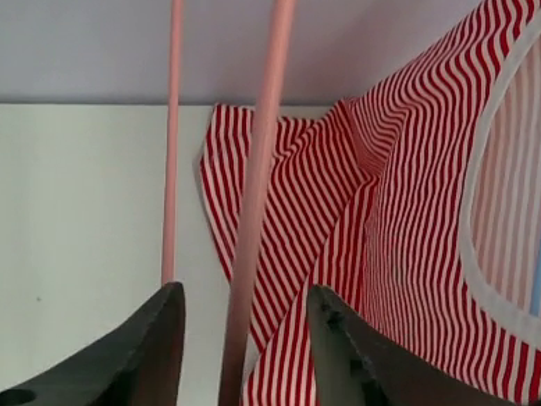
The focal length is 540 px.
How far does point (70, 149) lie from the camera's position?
19.90 inches

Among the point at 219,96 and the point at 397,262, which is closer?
the point at 397,262

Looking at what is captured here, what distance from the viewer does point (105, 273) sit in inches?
18.77

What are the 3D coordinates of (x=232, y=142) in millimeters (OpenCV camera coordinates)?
(-38, -60, 543)

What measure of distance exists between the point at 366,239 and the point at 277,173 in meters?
0.119

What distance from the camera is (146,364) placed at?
0.089m

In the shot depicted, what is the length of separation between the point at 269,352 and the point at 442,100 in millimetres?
260

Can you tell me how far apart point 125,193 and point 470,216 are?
31.6 cm

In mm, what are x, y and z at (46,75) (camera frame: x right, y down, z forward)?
(-196, -111, 474)

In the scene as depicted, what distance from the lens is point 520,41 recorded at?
329 millimetres

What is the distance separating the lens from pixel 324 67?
53.3 centimetres

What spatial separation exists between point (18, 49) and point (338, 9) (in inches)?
10.21

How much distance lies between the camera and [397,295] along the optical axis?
39.6 cm

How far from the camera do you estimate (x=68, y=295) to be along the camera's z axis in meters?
0.461

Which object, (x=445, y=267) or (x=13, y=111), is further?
(x=13, y=111)

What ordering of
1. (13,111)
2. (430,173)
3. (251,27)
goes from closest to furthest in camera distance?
(430,173), (251,27), (13,111)

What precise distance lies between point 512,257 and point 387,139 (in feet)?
0.734

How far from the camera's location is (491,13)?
36.5 centimetres

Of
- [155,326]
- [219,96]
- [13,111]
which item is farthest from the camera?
[219,96]

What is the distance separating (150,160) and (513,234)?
0.349 metres

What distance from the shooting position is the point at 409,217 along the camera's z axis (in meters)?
0.401

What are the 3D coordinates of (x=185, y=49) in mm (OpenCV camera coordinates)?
(-73, -132, 471)
